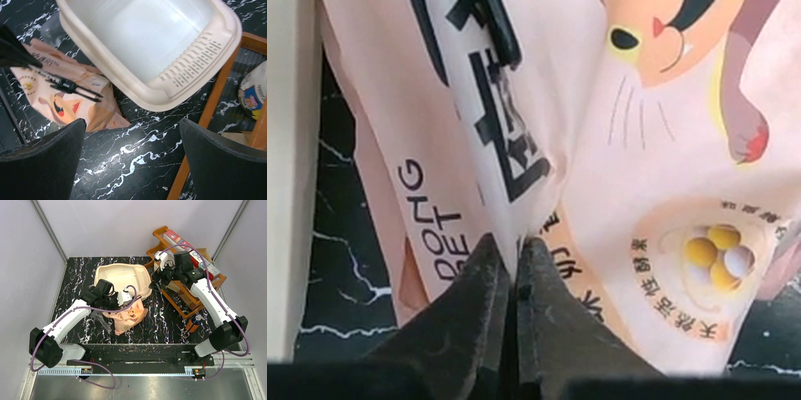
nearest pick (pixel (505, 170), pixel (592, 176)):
pixel (505, 170)
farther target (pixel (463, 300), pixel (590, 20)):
pixel (590, 20)
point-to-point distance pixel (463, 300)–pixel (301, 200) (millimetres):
134
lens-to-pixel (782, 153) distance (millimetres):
181
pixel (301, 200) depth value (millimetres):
222
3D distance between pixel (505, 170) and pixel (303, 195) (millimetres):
112
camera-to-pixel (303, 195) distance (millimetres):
221
